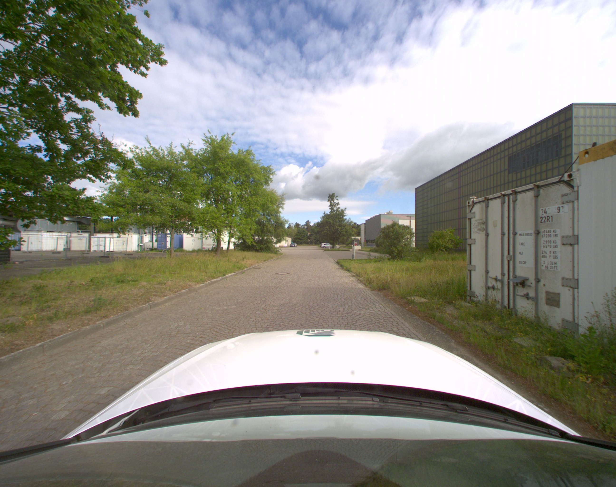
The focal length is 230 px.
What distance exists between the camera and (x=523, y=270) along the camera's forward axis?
426cm

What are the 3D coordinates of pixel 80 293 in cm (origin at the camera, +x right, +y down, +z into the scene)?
(-609, 132, 605)

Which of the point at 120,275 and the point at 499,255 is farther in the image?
the point at 120,275

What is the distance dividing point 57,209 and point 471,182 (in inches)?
1199

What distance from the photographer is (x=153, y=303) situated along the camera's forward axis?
569cm

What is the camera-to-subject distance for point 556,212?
3663 millimetres

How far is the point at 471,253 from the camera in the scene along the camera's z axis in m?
5.69

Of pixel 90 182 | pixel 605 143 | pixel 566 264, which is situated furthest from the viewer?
pixel 90 182

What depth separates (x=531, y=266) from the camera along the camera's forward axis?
13.4 ft

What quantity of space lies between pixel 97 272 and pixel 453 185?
3254cm

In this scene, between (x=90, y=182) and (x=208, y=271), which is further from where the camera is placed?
(x=208, y=271)

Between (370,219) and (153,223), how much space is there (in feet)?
201

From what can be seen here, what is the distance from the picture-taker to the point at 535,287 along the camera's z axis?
13.1 feet

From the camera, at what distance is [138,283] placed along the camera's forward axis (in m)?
7.24

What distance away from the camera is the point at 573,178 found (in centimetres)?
339

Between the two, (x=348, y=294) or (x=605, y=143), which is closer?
(x=605, y=143)

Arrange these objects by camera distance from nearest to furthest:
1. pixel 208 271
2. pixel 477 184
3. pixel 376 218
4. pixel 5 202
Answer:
pixel 5 202 → pixel 208 271 → pixel 477 184 → pixel 376 218

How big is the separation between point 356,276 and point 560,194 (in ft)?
25.4

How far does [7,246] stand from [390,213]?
69.6m

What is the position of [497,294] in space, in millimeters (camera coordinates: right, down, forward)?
(3931, 1103, 4891)

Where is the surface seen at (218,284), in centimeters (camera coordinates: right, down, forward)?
(-382, 169, 938)

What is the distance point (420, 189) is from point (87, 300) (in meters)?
39.2

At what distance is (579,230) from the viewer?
331 centimetres
